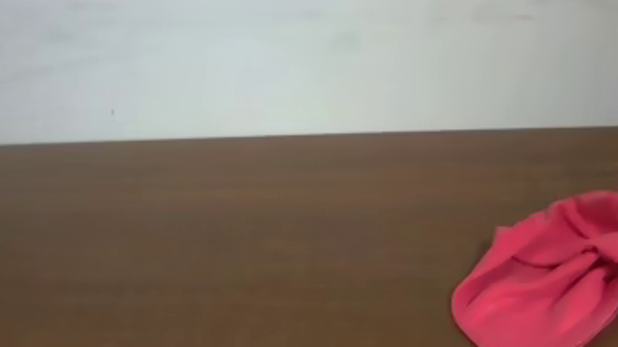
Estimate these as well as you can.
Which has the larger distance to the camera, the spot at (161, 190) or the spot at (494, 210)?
The spot at (161, 190), it's more distant.

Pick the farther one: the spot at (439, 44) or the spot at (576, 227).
It would be the spot at (439, 44).

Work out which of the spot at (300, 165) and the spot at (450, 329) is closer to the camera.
The spot at (450, 329) is closer.

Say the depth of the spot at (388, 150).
22.9 inches or so.

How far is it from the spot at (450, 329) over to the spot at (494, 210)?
Straight line: 5.7 inches.

